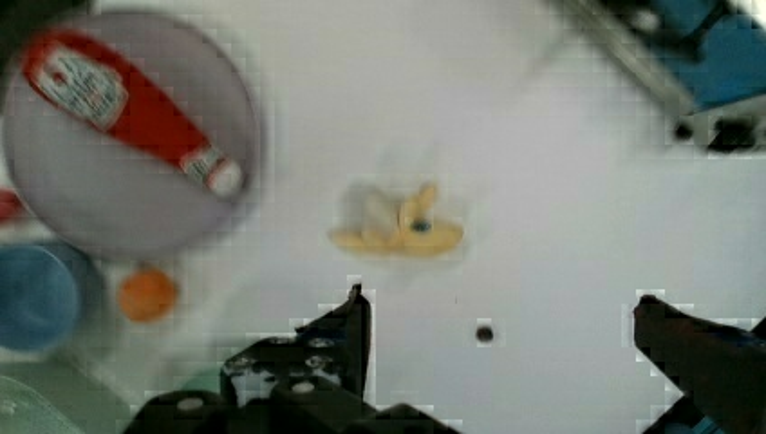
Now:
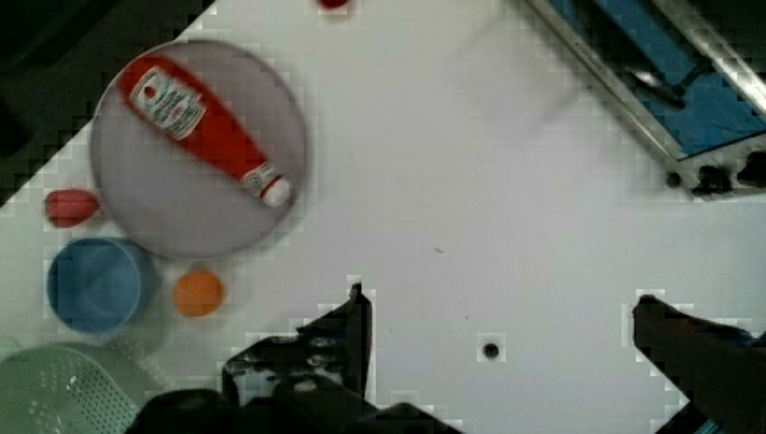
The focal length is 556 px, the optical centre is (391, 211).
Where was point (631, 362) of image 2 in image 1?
hidden
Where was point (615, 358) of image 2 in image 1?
hidden
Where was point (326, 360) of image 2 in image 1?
on the gripper
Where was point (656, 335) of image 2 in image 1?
on the gripper
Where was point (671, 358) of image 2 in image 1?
on the gripper
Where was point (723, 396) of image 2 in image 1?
on the gripper
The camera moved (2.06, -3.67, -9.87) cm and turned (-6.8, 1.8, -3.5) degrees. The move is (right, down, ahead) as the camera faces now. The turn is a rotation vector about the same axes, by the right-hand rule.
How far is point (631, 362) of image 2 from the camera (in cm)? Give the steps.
In image 1: hidden, so can't triangulate
Depth ≈ 65.9 cm
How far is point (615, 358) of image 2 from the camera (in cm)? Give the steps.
In image 1: hidden, so can't triangulate
Depth ≈ 66.0 cm
